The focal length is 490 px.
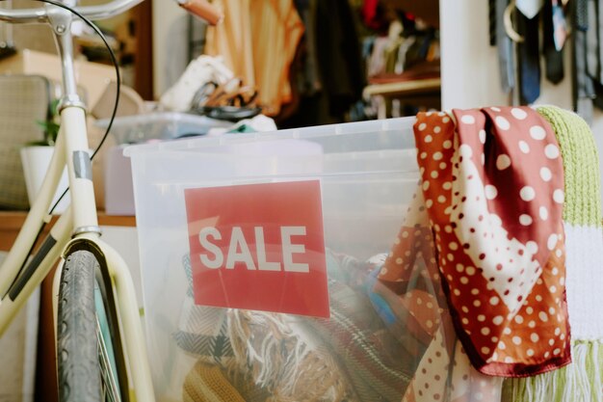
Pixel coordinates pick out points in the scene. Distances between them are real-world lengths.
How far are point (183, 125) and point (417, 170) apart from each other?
0.93 m

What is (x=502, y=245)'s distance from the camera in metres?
0.43

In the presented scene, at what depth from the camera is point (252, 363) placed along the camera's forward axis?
0.59 m

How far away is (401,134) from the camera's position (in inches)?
20.0

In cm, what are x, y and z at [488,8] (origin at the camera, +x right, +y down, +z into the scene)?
(47, -48, 121)

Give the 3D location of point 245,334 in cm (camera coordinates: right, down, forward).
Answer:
(-7, 16, 60)

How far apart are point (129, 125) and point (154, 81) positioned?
129 centimetres

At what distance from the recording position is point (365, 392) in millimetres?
541

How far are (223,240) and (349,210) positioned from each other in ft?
0.54

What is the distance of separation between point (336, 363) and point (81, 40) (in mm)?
2387

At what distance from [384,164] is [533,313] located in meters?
0.20

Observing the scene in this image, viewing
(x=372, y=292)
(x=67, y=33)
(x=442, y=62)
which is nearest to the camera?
(x=372, y=292)

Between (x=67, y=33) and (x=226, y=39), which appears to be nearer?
(x=67, y=33)

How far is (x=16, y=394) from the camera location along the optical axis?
3.37 feet

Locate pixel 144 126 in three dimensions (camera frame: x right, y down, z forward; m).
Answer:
(-0.43, -0.20, 1.32)

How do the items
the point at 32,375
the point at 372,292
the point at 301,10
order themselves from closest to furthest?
the point at 372,292 → the point at 32,375 → the point at 301,10

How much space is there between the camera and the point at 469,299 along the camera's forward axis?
1.45ft

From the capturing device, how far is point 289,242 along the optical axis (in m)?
0.56

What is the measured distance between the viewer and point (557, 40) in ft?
3.63

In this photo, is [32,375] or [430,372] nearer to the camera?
[430,372]

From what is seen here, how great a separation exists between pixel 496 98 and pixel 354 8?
1.11 m

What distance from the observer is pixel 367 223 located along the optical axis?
0.55m

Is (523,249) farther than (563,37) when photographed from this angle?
No
